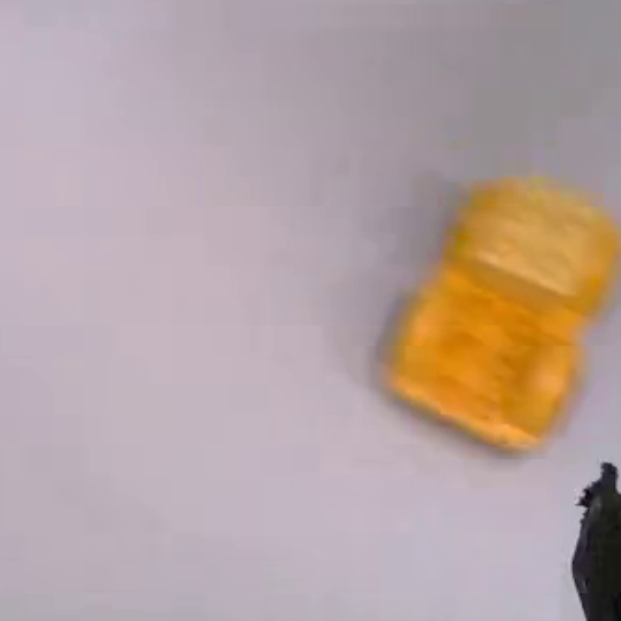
1. What's the forward offset of the vehicle from the fingertips along the tool axis?
Depth-wise, along the approach, the vehicle lies in front of the fingers by 15.0 centimeters.
2. Left or right: which way must the jaws travel to line up with the vehicle?
Compared with the jaws, the vehicle is off to the right.
